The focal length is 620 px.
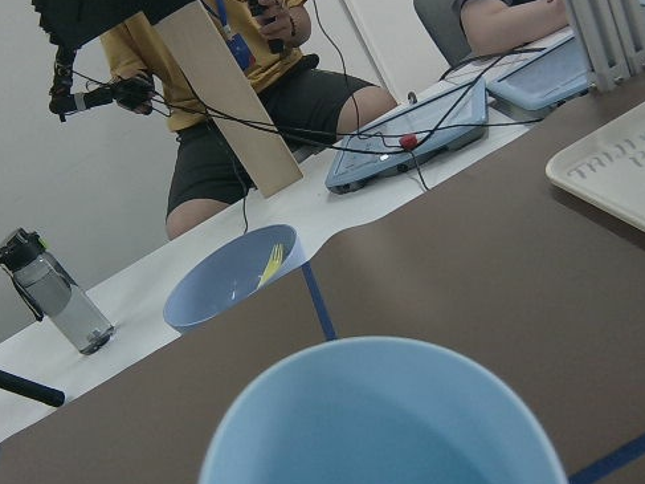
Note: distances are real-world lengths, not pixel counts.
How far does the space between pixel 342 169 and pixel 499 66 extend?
1.196ft

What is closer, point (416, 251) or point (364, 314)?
point (364, 314)

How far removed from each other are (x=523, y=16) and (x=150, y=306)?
0.898m

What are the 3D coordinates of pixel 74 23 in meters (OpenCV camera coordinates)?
(-0.436, -0.386, 1.084)

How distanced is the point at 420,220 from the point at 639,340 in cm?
28.4

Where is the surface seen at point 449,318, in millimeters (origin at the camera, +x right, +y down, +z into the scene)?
(97, 59, 471)

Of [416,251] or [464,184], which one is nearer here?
[416,251]

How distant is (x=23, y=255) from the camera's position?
3.182 feet

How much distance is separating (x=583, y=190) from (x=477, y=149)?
44.2cm

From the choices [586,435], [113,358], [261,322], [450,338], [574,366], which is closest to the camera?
[586,435]

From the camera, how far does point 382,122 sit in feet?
3.868

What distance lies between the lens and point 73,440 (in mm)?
618

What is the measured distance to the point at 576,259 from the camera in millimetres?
452

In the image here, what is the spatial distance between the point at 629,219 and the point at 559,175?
0.108m

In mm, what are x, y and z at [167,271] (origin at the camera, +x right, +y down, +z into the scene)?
(-299, 56, 1197)

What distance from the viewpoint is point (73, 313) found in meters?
1.021

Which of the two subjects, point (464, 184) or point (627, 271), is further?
point (464, 184)

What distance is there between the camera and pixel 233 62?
1153 millimetres

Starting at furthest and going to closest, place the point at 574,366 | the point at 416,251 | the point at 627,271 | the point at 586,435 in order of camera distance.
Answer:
the point at 416,251 → the point at 627,271 → the point at 574,366 → the point at 586,435

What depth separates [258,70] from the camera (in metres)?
1.581

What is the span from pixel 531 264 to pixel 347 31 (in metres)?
2.119

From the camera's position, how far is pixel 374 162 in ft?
3.368

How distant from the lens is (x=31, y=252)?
3.206ft
